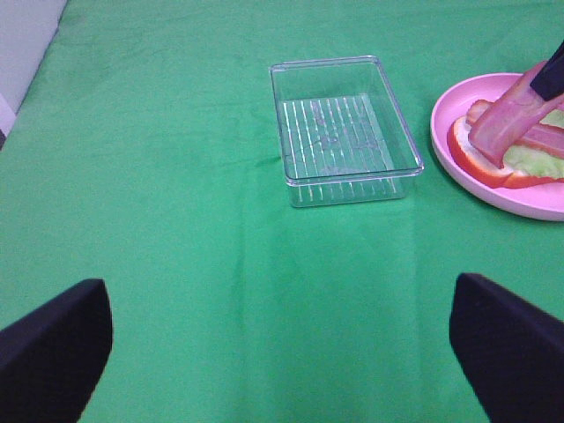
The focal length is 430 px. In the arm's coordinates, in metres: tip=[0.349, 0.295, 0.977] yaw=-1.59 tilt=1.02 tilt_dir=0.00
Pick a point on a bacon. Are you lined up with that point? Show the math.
Bacon: at (520, 109)
Going straight down, the gripper lands: below the picture
Gap right in the picture ≈ 0.225 m
Gap up in the picture ≈ 0.266 m
Picture right, in the arm's axes = (cos(yaw), sin(yaw)) = (cos(-1.59), sin(-1.59)) = (-0.019, -1.000)
Picture up, in the arm's axes = (-sin(yaw), cos(yaw)) = (1.000, -0.019)
Move = gap right × picture right + gap up × picture up = 0.225 × (-0.019, -1.000) + 0.266 × (1.000, -0.019) = (0.262, -0.230) m
New position = tip + move = (0.349, 0.295) + (0.262, -0.230) = (0.611, 0.065) m
Distance to move = √(0.262² + (-0.230)²) = 0.349 m
Lined up (within 0.02 m)? 0.349 ≥ 0.02, so no
